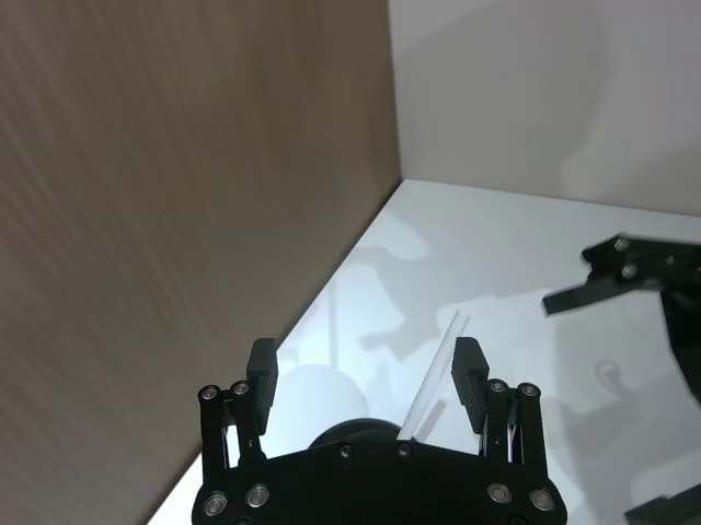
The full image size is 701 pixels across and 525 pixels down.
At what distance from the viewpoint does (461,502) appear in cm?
10.9

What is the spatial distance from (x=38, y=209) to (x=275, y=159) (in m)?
0.218

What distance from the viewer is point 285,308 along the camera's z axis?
489 mm

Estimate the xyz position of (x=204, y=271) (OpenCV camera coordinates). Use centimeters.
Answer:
(-12.1, 0.6, 36.1)

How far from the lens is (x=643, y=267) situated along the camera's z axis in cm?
15.3

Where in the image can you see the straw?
(431, 380)

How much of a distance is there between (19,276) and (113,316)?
0.221 feet

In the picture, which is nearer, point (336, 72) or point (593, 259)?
point (593, 259)

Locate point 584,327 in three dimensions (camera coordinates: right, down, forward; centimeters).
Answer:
(24.7, 6.6, 45.0)

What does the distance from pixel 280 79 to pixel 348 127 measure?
0.148 metres

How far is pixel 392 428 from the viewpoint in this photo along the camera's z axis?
28.3cm

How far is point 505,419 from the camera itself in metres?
0.138

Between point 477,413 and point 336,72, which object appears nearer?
point 477,413

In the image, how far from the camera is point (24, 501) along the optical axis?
261 millimetres

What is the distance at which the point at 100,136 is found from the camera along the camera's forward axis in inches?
10.21

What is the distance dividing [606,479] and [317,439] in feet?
0.775

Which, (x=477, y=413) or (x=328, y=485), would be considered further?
(x=477, y=413)

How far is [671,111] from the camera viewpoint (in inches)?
19.48
